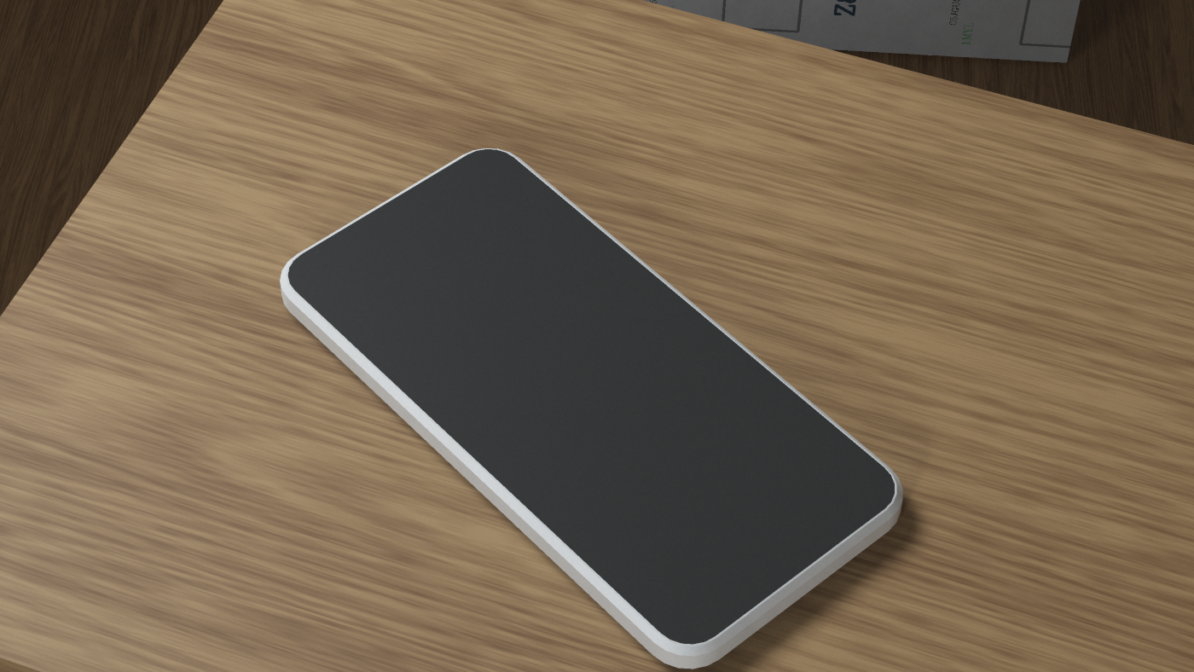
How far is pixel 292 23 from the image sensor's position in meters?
0.678

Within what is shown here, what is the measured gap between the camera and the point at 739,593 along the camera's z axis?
0.550 metres

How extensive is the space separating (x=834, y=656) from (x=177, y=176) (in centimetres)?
21.3

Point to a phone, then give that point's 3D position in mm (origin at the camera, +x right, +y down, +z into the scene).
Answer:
(594, 404), at (-1, 16, 584)

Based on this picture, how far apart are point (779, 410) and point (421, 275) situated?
3.70 inches

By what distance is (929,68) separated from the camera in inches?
111.65

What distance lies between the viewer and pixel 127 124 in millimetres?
2757

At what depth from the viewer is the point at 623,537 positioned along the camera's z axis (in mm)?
559

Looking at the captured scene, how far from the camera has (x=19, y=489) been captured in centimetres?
57.5

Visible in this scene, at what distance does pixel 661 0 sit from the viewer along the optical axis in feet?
9.214

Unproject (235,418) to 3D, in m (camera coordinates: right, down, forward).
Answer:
(-0.084, 0.019, 0.590)

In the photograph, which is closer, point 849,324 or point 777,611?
point 777,611

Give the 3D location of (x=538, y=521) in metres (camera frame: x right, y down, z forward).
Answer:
(-0.013, 0.041, 0.562)

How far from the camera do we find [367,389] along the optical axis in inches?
23.47

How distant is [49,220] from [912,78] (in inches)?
82.70

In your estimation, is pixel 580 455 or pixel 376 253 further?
pixel 376 253

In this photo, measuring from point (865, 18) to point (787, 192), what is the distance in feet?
7.237
